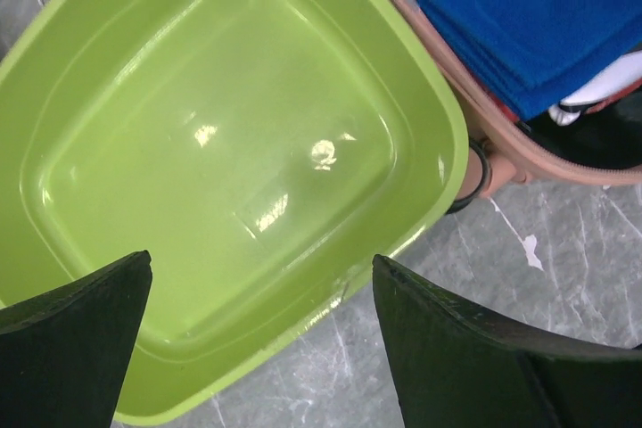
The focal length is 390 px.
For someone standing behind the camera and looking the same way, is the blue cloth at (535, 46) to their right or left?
Right
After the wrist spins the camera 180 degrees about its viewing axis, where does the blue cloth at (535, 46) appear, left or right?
Left
